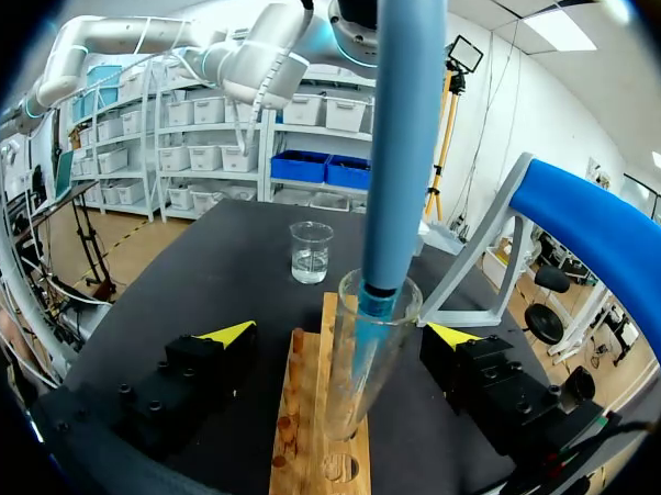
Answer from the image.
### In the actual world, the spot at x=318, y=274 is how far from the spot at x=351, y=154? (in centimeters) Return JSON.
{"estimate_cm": 198.8}

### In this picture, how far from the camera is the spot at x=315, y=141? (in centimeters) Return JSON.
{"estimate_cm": 205.6}

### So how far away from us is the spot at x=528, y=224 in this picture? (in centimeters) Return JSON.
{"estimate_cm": 21.7}

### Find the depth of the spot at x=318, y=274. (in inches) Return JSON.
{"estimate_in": 14.4}

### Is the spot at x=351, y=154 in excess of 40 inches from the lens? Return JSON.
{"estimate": true}

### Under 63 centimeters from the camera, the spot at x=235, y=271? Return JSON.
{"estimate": true}

